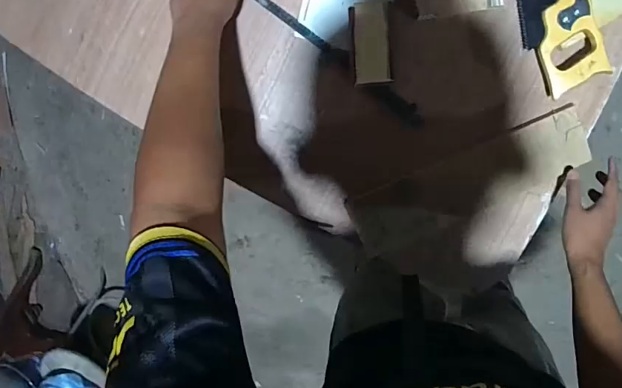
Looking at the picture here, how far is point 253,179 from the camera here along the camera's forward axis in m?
0.63

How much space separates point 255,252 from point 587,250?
3.700 feet

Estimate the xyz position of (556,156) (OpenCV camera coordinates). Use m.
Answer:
(0.328, -0.047, 0.550)

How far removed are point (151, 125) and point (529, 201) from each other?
19.39 inches

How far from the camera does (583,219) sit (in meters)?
0.50

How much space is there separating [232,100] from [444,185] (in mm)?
308

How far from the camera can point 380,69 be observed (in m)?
0.54

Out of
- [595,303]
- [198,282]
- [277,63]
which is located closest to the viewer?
[198,282]

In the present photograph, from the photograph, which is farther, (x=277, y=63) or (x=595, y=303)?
(x=277, y=63)

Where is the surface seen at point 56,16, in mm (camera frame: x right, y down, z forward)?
(-420, -259, 605)

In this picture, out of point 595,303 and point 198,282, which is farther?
point 595,303

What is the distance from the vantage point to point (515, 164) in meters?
0.57

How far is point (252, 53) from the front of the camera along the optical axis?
583 millimetres

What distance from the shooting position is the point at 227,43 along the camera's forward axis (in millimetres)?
582

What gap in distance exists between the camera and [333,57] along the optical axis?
565mm

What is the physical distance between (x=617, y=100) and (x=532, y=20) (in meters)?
1.06

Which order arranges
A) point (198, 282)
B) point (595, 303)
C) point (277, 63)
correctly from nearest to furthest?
1. point (198, 282)
2. point (595, 303)
3. point (277, 63)

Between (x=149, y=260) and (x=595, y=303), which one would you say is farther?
(x=595, y=303)

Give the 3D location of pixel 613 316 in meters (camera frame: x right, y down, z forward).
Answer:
(0.331, 0.151, 0.419)

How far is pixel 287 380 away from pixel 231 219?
621 mm

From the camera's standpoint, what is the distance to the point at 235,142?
24.43 inches

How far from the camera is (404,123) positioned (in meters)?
0.58

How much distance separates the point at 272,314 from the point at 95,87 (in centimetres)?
109.7
